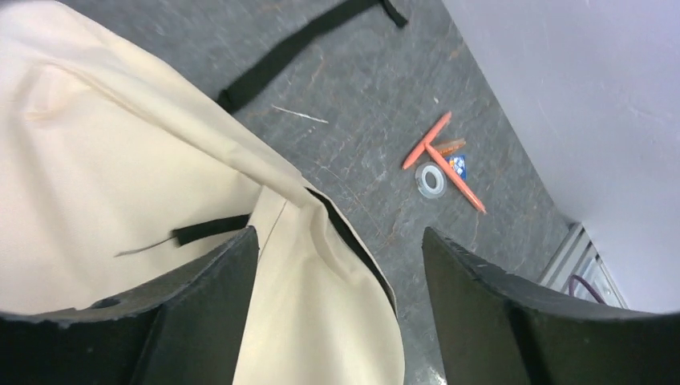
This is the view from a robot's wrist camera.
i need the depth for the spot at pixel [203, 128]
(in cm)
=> Approx. 25.2 cm.
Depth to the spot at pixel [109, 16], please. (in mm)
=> Approx. 317 mm.
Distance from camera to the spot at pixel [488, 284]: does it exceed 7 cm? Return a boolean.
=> True
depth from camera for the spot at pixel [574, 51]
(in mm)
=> Approx. 522 mm.
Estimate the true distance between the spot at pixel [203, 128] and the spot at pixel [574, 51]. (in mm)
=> Approx. 553 mm.
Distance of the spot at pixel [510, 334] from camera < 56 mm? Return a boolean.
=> False
